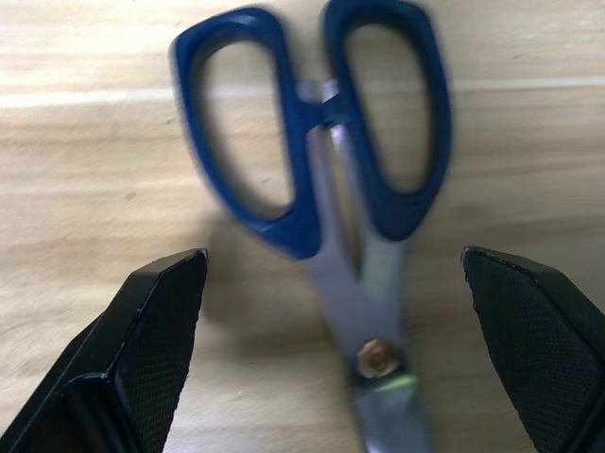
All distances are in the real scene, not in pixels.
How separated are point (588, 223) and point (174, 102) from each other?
0.135 m

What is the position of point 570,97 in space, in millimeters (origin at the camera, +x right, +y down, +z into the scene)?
(93, -45, 126)

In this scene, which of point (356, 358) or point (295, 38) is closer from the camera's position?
point (356, 358)

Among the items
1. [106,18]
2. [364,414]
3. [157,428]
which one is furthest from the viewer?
[106,18]

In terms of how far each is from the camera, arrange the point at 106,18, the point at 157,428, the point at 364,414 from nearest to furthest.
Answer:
1. the point at 157,428
2. the point at 364,414
3. the point at 106,18

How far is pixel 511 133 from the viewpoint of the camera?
12.0 centimetres

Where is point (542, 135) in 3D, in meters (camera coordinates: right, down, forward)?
(0.080, -0.031, 0.121)

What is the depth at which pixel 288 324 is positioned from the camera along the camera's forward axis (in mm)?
105

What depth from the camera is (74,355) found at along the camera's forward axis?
0.203 ft

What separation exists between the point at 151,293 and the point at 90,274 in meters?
0.049

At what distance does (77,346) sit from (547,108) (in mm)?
149

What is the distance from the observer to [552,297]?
7.0cm

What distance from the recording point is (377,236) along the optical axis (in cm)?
10.5

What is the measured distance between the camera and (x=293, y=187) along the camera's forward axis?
0.107m

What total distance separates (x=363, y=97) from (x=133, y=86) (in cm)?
7.3

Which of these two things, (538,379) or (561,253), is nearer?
(538,379)

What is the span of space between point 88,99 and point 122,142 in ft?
0.060

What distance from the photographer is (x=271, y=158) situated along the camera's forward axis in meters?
0.116

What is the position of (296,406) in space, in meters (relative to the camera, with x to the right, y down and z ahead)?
(-0.001, 0.049, 0.101)

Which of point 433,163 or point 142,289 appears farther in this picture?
point 433,163

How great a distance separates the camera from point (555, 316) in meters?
0.067

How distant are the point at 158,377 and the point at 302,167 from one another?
0.065 meters

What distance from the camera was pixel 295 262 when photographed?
0.358ft
